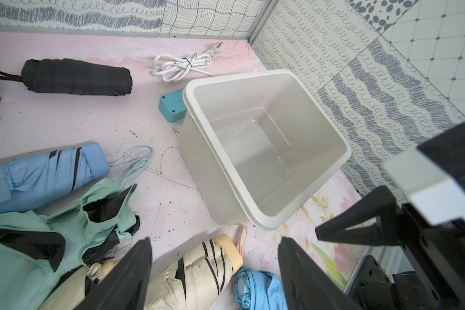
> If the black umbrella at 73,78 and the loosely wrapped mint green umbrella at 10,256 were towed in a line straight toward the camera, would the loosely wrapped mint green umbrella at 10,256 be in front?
yes
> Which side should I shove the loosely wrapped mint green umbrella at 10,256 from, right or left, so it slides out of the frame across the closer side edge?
right
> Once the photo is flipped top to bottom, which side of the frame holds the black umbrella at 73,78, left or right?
left
